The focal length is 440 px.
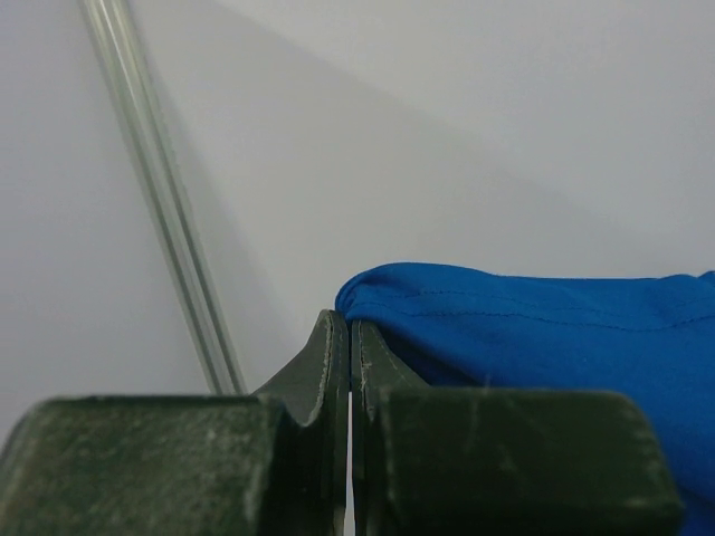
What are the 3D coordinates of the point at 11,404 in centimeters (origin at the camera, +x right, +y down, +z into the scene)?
(-27.4, 10.6, 34.2)

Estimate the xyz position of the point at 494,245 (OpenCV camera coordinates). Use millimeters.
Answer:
(112, -21, 362)

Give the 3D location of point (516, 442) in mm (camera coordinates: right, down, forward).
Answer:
(12, 13, 32)

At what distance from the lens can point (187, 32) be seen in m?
0.41

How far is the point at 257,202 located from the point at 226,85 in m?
0.11

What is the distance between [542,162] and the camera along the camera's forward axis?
1.078 ft

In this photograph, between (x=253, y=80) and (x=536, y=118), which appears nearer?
(x=536, y=118)

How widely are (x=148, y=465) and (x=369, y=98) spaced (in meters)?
0.37

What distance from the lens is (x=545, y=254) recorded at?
34.8 cm

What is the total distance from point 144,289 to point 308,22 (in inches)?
11.90

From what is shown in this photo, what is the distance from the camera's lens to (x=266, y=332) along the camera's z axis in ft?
1.60

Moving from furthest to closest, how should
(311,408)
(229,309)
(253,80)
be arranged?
(229,309) → (253,80) → (311,408)

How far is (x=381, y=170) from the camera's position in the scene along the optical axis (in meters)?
0.38

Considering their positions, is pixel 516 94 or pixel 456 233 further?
pixel 456 233

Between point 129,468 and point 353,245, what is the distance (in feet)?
1.26

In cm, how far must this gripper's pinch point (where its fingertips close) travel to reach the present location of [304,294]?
30.7

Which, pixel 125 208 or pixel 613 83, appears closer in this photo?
pixel 613 83

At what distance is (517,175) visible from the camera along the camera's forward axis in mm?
338

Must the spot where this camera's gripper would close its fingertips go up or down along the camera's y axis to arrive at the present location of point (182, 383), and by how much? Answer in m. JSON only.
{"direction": "down", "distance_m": 0.107}

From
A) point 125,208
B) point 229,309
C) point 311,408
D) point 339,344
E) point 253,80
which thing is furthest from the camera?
point 229,309

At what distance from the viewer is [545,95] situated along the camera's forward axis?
314mm

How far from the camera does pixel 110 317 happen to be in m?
0.42

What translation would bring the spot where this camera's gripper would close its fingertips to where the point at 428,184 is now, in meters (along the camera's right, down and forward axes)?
(0.062, -0.090, 0.219)

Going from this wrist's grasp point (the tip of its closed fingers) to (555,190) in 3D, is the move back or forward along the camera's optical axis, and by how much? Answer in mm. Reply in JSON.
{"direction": "forward", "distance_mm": 182}

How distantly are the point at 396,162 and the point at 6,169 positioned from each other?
1.043 feet

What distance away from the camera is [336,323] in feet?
0.44

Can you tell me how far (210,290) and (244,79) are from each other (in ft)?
0.75
